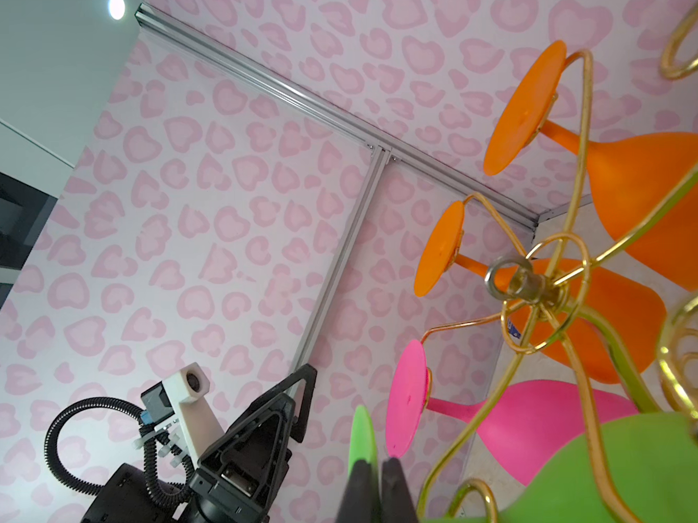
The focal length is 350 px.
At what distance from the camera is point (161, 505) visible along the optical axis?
317mm

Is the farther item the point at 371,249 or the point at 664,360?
the point at 371,249

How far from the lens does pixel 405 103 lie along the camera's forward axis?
0.686 m

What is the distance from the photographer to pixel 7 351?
2.245 feet

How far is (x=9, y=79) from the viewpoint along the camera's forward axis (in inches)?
68.46

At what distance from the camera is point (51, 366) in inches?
27.16

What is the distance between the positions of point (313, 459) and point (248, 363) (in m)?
0.234

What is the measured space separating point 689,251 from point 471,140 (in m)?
0.549

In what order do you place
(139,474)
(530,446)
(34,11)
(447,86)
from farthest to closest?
1. (34,11)
2. (447,86)
3. (139,474)
4. (530,446)

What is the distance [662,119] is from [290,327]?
707mm

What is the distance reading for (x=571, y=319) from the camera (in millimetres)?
135

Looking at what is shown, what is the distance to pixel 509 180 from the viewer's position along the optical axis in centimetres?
75.6

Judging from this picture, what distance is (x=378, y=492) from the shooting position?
0.080m

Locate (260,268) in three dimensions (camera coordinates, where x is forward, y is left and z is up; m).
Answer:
(0.760, 0.186, -0.017)

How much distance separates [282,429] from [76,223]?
2.240ft

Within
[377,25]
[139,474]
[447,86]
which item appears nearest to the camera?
[139,474]

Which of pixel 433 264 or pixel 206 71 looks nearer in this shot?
pixel 433 264

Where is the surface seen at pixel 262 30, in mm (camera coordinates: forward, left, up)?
(687, 159, 401)

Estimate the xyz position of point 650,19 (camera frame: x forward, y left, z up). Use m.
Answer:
(0.381, -0.337, 0.253)

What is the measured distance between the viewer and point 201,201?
0.763 m

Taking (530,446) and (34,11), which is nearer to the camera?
(530,446)

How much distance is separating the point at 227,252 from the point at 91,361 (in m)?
0.318

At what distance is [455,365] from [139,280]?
696 mm
